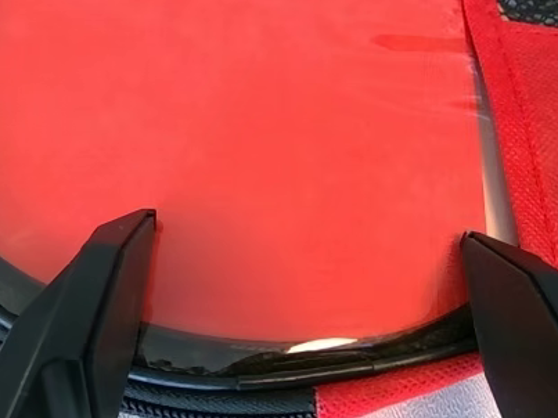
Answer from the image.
**Need to know how much deeper the surface at (464, 67) is than the surface at (507, 375).
(A) 6.0 centimetres
(B) 8.6 centimetres
(C) 12.6 centimetres**
A

**Depth of the surface at (68, 352) from the viewer?
(A) 54.0 centimetres
(B) 14.4 centimetres
(C) 27.9 centimetres
(D) 7.4 centimetres**
D

**20 centimetres — is the surface at (518, 7) closer than that to the camera?
(A) Yes
(B) No**
A

**Would you say the surface at (14, 194) lies more than 6 centimetres from where the camera is?
(A) No
(B) Yes**
B

